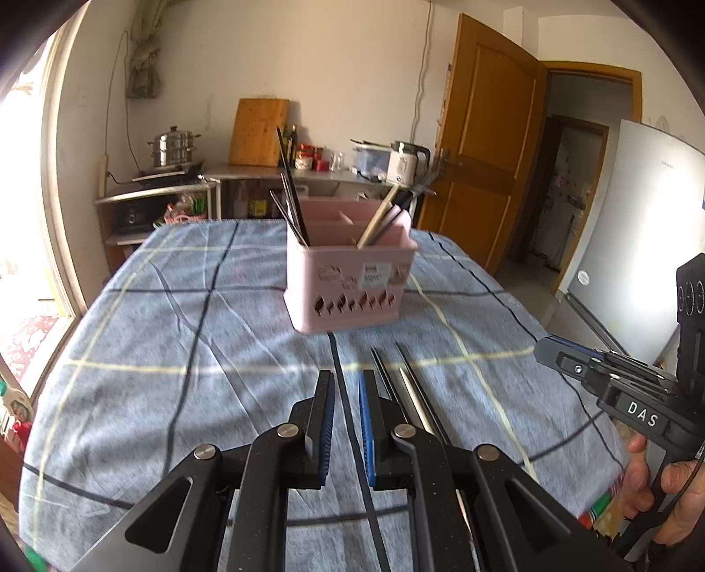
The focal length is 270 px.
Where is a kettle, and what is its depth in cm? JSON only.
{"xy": [405, 153], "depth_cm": 117.4}
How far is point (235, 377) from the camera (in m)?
0.250
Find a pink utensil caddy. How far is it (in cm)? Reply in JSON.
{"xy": [339, 287], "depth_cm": 30.7}
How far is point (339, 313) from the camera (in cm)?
33.1
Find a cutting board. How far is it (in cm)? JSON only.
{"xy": [258, 118], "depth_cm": 122.8}
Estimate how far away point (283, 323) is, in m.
0.329
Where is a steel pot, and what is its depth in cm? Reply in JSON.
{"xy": [172, 148], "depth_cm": 98.4}
